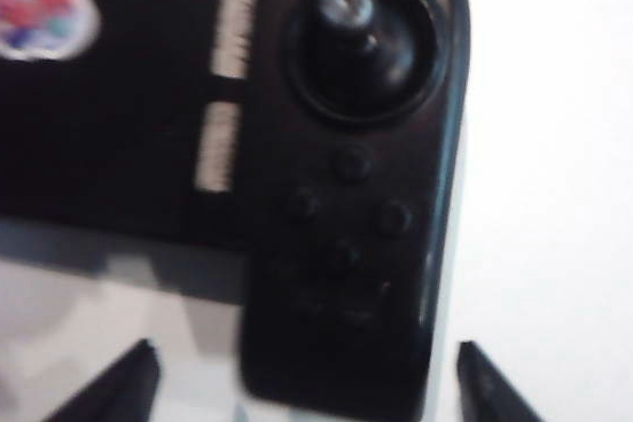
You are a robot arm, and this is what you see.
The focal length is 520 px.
To get the cartoon sticker located at (45,16) over to the remote located at (231,76), would it have to go right or left in the image? right
If the gripper were moved 0.09 m forward, would its fingertips pass beyond the remote located at (231,76)? yep
